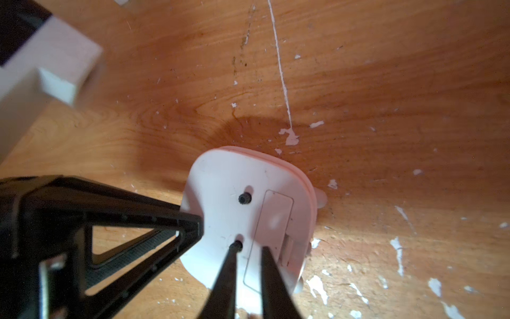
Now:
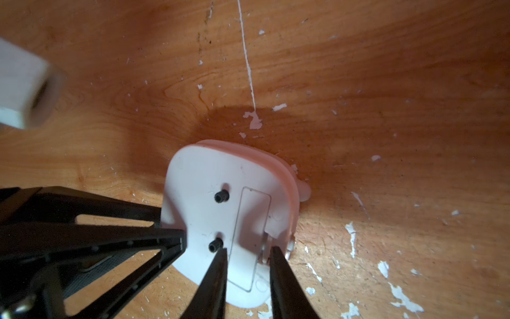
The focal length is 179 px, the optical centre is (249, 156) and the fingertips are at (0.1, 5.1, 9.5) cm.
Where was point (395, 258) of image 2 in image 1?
[446, 274]
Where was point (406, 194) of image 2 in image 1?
[452, 208]
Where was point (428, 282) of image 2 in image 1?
[484, 299]
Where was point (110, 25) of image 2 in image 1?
[142, 48]
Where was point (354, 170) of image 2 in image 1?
[396, 184]
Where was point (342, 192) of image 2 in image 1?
[385, 206]
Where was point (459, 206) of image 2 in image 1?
[507, 219]
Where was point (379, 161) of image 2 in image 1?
[421, 175]
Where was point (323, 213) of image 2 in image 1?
[366, 229]
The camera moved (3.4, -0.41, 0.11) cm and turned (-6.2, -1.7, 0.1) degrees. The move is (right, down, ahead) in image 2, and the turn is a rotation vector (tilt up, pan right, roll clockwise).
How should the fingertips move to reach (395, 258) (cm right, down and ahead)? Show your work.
In image 1: (446, 274)
Lens distortion: small
Without the rotation = (446, 274) rotated by (6.2, 1.7, -0.1) degrees = (445, 251)
Disparity in x = 445 − 395 = 50 px
Pixels from centre = 445 − 249 = 196 px
Depth = (focal length × move right − pixels from centre × move ahead) ÷ disparity = (179 × 3.4 − 196 × 0.11) ÷ 50 = (608.6 − 21.56) ÷ 50 = 587.04 ÷ 50 = 11.7 cm
Right of the camera ≈ 9.5 cm
Down from the camera ≈ 6.2 cm
From the fingertips = (right, down, depth) − fingertips = (9.5, 6.2, 11.7) − (0.1, 5.1, 9.5) = (9.4, 1.1, 2.2) cm
Between the fingers? no
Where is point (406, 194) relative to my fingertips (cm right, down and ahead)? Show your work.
In image 1: (452, 208)
Lens distortion: small
Without the rotation = (452, 208) rotated by (6.2, 1.7, -0.1) degrees = (459, 189)
Disparity in x = 459 − 406 = 53 px
Pixels from centre = 459 − 249 = 210 px
Depth = (focal length × move right − pixels from centre × move ahead) ÷ disparity = (179 × 3.4 − 210 × 0.11) ÷ 53 = (608.6 − 23.1) ÷ 53 = 585.5 ÷ 53 = 11.0 cm
Right of the camera ≈ 9.6 cm
Down from the camera ≈ 2.2 cm
From the fingertips = (right, down, depth) − fingertips = (9.6, 2.2, 11.0) − (0.1, 5.1, 9.5) = (9.5, -2.9, 1.5) cm
Between the fingers? no
